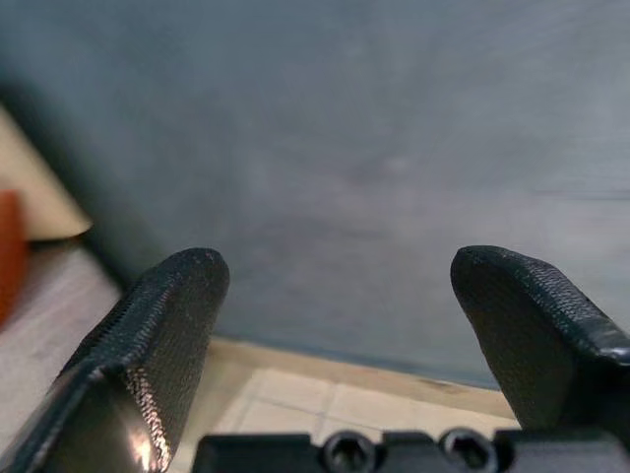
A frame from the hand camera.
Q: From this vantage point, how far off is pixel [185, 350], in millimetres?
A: I'd say 73 millimetres.
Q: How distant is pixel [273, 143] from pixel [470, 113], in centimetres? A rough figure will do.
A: Approximately 24 centimetres.
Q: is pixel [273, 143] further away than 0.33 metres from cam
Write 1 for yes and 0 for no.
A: 1
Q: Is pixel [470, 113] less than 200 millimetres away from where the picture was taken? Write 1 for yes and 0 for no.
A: 0
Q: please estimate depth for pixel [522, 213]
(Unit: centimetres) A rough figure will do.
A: Roughly 46 centimetres.
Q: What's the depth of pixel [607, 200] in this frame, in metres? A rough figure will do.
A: It's 0.41 metres away.
